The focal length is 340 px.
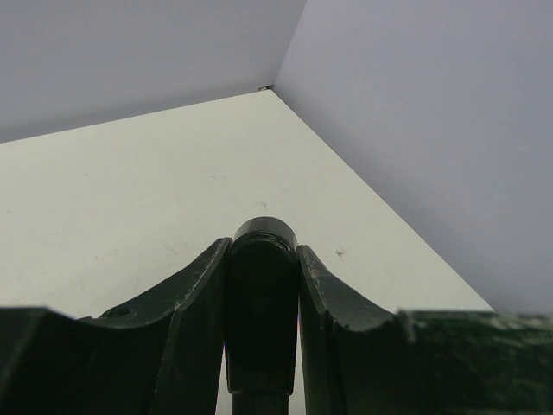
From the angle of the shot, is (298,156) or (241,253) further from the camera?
(298,156)

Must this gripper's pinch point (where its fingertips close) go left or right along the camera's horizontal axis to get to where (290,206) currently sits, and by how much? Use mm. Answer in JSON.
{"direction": "right", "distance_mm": 31}

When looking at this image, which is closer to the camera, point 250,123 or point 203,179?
point 203,179

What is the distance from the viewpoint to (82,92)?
0.48 metres

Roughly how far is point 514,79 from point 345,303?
559 millimetres

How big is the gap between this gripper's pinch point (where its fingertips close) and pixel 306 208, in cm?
42.6

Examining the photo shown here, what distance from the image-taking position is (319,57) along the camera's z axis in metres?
0.69

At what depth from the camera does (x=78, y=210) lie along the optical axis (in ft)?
1.40

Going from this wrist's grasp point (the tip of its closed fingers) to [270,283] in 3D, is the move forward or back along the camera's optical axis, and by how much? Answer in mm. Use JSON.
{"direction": "back", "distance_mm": 54}

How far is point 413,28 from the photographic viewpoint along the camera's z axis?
54.7 centimetres

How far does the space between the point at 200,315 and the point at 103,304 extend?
1.165 ft

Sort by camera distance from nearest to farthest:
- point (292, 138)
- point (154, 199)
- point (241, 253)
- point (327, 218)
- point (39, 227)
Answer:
point (241, 253) < point (39, 227) < point (154, 199) < point (327, 218) < point (292, 138)

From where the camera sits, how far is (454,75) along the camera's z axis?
20.91 inches

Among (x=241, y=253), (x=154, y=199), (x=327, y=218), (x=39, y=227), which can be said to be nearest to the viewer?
(x=241, y=253)

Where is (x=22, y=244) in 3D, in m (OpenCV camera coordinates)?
(-0.286, 0.037, 0.380)

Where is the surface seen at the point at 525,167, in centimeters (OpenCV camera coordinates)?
(38.2, -6.7, 51.1)

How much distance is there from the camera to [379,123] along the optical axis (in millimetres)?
647

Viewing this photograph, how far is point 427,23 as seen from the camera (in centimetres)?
53.1

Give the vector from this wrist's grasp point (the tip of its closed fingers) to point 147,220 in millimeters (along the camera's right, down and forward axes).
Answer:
(-165, -4, 304)

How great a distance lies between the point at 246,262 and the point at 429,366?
0.09 meters

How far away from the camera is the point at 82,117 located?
514mm

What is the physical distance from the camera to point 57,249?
1.279ft

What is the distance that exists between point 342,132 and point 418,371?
71.5cm

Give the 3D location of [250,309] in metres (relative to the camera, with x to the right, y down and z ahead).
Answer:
(-0.006, 0.024, 0.082)

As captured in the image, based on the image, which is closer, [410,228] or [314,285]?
[314,285]

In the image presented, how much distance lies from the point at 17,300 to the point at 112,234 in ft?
0.39

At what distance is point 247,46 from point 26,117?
384 millimetres
